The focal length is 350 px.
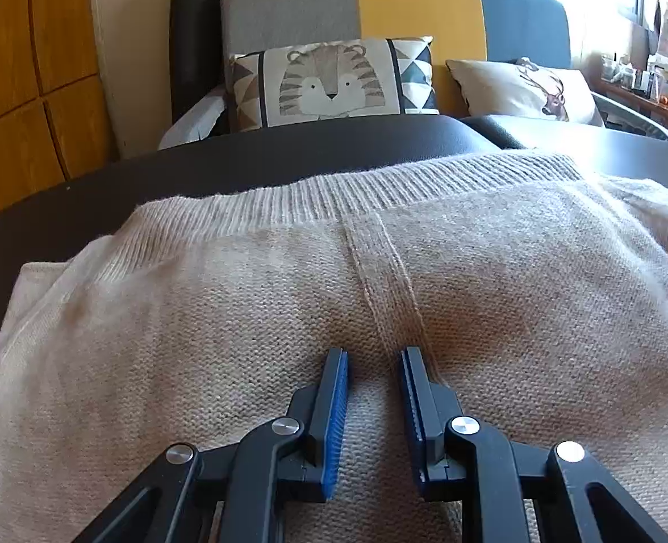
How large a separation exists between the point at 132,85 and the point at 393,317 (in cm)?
128.7

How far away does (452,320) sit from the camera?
0.119 meters

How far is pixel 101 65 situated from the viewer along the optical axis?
875 mm

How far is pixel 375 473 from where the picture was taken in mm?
89

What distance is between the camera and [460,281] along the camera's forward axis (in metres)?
0.128

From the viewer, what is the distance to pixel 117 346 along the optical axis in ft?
0.417

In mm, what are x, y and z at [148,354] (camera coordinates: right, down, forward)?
(-74, 32, 122)

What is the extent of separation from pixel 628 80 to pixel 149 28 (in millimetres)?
1853

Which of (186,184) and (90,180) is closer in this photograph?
(186,184)

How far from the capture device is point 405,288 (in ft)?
0.428

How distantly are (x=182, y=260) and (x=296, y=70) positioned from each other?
729 mm

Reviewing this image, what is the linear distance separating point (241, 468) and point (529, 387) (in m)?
0.090

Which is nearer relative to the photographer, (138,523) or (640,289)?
(138,523)

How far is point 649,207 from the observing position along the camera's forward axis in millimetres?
161

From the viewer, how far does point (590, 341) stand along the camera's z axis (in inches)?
4.05

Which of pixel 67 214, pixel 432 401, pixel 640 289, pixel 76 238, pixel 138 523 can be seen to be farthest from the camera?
pixel 67 214

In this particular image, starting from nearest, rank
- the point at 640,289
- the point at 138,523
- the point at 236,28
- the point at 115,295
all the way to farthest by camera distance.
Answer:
the point at 138,523 < the point at 640,289 < the point at 115,295 < the point at 236,28

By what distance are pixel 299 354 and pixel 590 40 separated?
5.715 feet

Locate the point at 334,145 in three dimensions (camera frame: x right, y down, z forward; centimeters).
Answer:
(-0.1, -12.7, 33.9)

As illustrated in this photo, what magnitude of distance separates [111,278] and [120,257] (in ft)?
0.059

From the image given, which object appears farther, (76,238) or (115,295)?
(76,238)

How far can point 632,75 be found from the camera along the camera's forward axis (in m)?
0.895

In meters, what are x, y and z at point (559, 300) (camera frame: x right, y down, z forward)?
(0.087, 0.011, 0.116)
